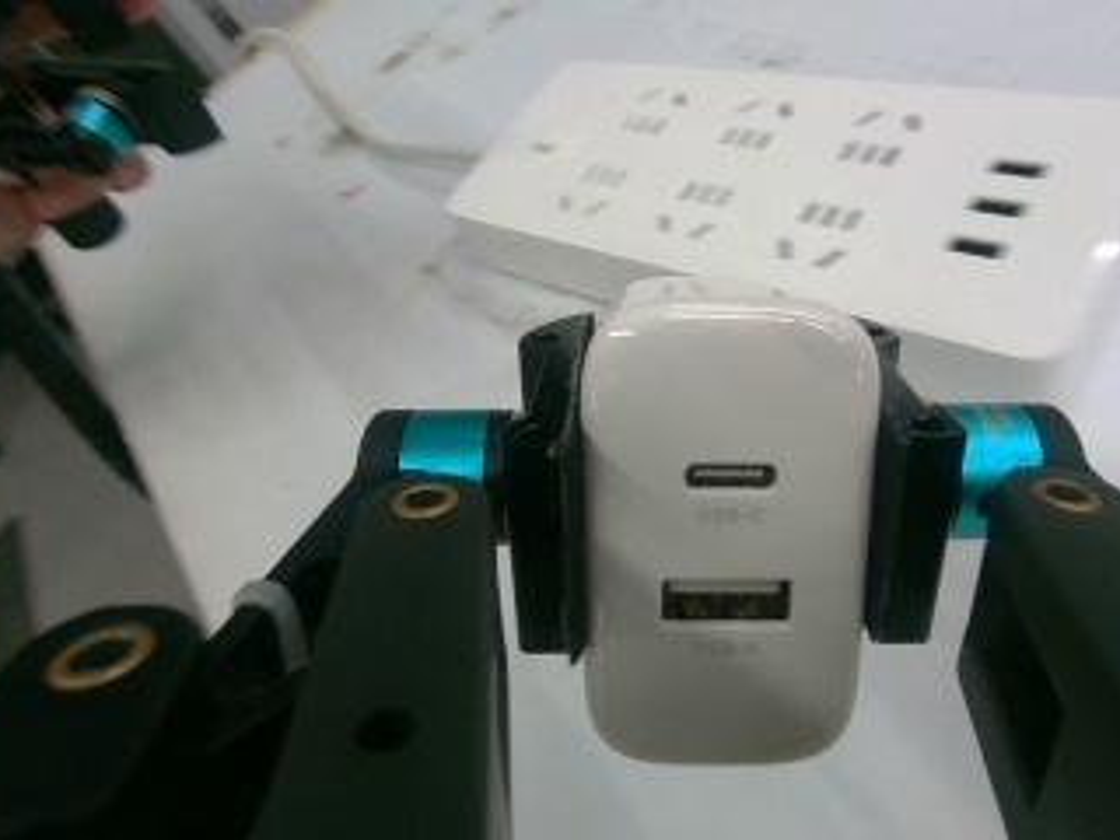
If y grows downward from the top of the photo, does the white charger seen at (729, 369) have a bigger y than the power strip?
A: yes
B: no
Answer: A
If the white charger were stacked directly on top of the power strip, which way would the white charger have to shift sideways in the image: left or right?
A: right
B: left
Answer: A
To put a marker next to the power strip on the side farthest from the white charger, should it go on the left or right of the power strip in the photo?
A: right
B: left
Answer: A
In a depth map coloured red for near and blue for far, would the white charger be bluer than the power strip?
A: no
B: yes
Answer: A
